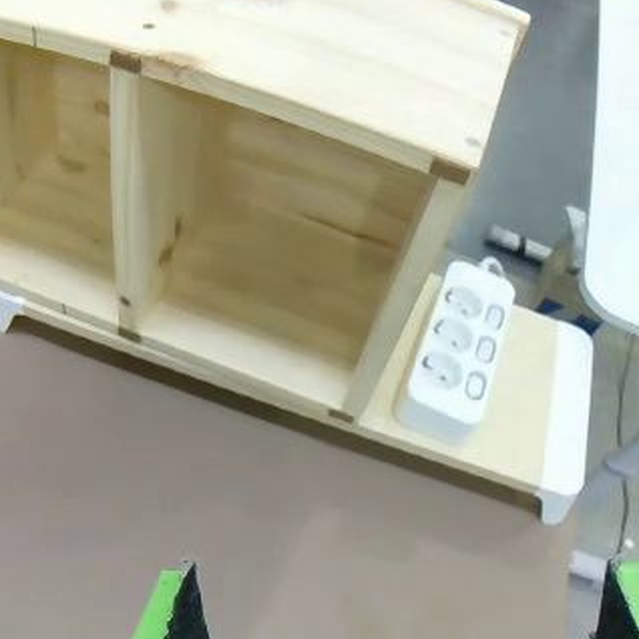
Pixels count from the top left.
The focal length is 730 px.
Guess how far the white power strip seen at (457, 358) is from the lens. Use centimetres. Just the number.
63.3

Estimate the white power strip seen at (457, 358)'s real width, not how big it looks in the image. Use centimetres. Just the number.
7.1

